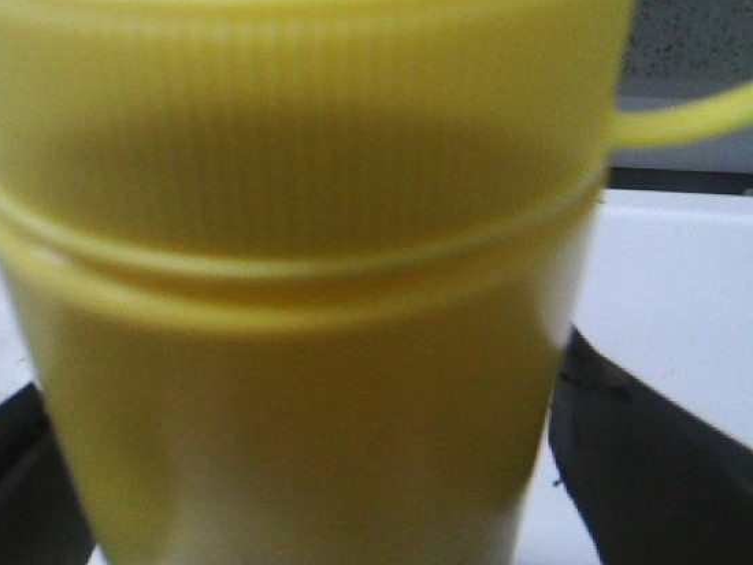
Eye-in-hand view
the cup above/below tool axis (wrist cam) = up 1.5 in
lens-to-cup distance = 4.9 in
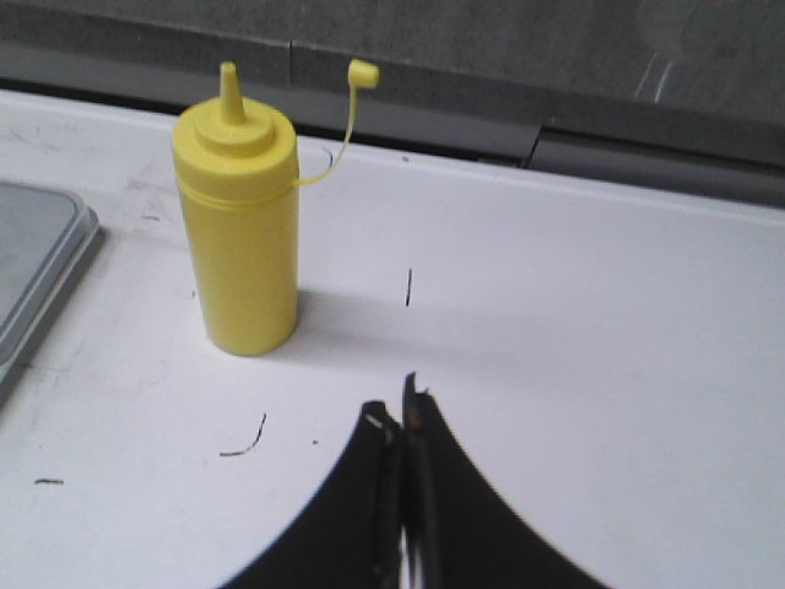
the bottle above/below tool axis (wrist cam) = up 1.2 in
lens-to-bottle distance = 11.1 in
